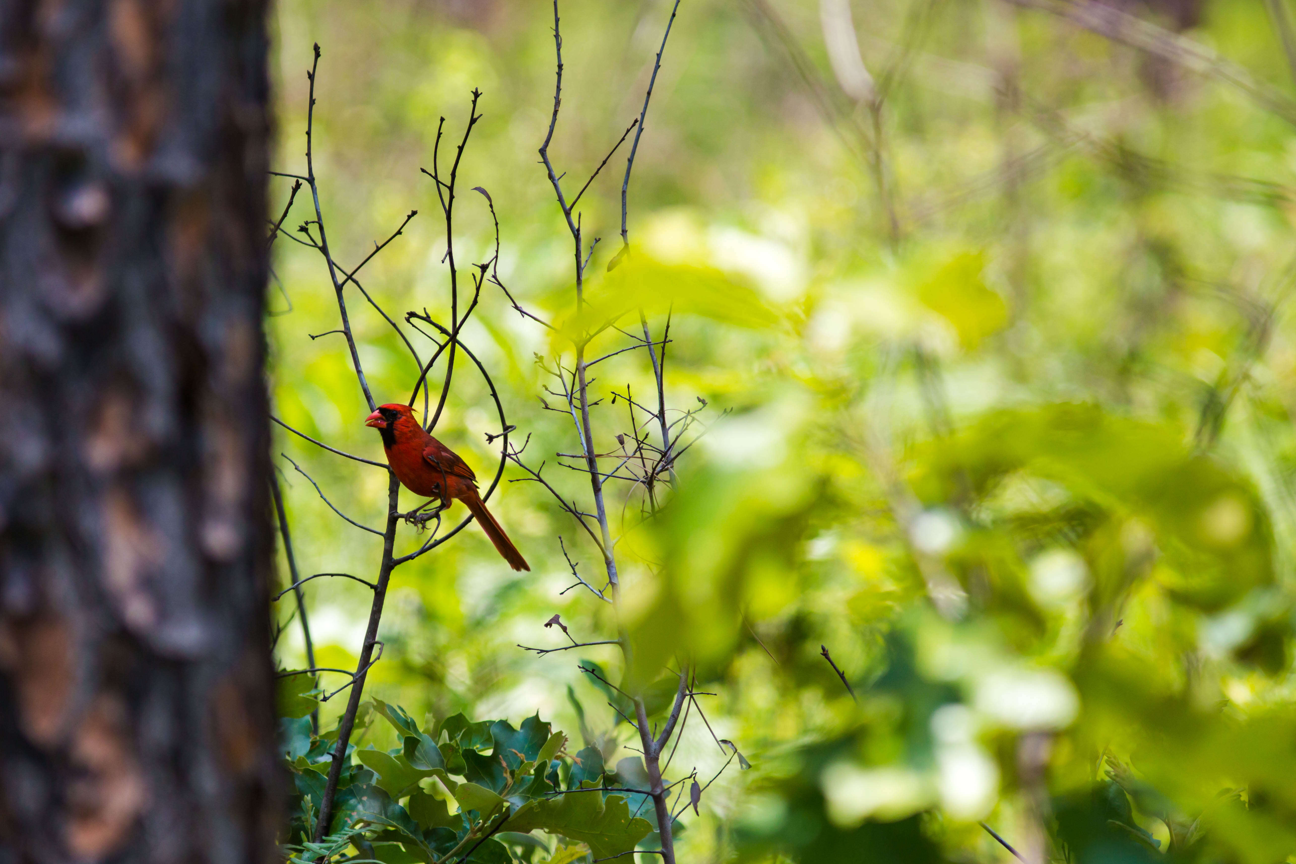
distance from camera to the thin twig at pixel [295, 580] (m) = 1.483
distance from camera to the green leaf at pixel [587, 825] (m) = 1.240
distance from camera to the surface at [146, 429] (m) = 0.830
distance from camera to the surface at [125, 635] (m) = 0.826
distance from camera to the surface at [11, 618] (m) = 0.811
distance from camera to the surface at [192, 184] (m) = 0.835
